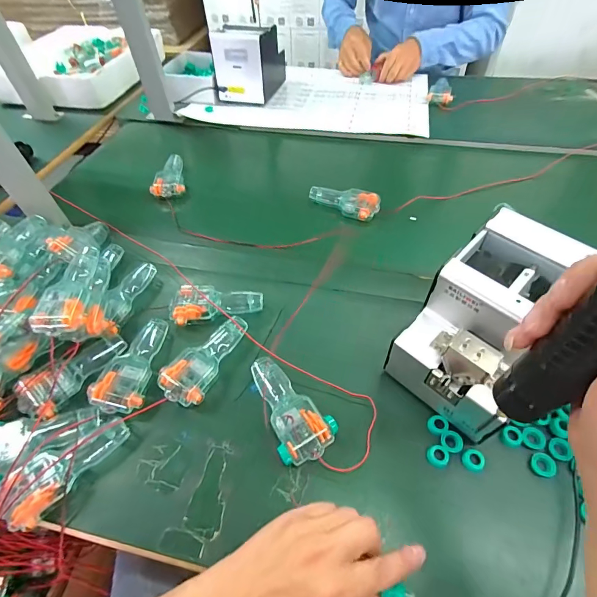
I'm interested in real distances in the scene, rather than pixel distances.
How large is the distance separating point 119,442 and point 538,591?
16.66 inches

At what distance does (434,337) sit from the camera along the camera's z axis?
14.74 inches

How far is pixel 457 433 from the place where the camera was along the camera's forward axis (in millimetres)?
387

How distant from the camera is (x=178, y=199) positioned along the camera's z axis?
0.673 meters

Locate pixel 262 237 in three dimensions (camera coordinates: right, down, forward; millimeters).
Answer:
(-85, -143, 844)

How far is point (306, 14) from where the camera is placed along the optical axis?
5.056 feet

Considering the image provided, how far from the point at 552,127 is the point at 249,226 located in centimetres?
74.8

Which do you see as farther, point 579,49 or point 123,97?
point 579,49

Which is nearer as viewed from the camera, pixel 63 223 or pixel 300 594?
pixel 300 594

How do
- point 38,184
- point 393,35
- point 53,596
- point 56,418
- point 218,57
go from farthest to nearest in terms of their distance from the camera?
point 393,35
point 218,57
point 53,596
point 38,184
point 56,418

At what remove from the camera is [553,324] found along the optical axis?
0.192 m

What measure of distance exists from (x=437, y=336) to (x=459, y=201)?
0.380 m

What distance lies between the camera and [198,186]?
103.9cm

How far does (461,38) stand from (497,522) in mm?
1119

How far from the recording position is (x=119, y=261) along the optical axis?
0.543 meters

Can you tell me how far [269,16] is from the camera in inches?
60.81

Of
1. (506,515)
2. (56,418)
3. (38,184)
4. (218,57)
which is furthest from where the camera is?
(218,57)

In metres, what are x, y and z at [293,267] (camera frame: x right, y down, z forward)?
(-0.008, -0.051, 0.592)

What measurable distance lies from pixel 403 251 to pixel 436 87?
599 mm

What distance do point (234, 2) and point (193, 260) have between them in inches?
60.77

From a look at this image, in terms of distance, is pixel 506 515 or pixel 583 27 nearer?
pixel 506 515

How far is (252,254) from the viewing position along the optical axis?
1.953ft

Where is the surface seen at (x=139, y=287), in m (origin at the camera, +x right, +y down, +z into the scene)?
(-0.229, -0.015, 0.516)
